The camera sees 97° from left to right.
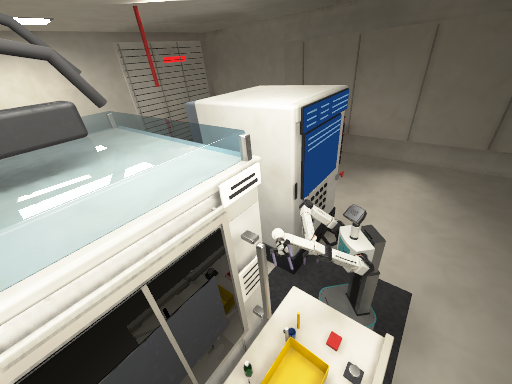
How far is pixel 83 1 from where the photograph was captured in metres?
3.186

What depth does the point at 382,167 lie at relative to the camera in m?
5.589

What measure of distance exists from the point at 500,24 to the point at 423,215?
343.1 centimetres

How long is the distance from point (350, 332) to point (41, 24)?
663.5 cm

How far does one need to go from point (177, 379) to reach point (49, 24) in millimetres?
6421

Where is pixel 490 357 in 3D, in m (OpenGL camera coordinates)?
(2.220, -1.567, -2.124)

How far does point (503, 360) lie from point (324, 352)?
1984 millimetres

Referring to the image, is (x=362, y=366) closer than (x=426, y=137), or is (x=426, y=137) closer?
(x=362, y=366)

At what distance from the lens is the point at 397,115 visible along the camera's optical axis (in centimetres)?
524.3

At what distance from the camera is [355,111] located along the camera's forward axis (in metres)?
5.768

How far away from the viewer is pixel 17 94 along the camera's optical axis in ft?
15.935

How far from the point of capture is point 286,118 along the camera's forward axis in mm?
2077

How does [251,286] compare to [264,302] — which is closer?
[264,302]

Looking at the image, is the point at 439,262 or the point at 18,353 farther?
the point at 439,262

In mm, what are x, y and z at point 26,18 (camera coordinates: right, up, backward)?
(-3820, 2888, -3734)

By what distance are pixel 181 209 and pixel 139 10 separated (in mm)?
4835

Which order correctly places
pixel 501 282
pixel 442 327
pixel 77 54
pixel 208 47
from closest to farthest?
pixel 442 327 → pixel 501 282 → pixel 77 54 → pixel 208 47

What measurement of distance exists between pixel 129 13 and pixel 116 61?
2456 mm

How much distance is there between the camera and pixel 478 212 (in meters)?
3.872

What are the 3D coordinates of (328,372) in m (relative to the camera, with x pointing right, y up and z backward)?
(0.465, -1.158, -1.440)

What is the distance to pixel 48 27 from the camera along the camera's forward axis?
4.613 m

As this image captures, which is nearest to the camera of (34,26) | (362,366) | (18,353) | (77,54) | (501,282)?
(18,353)

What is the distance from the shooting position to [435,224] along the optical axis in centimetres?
371.1
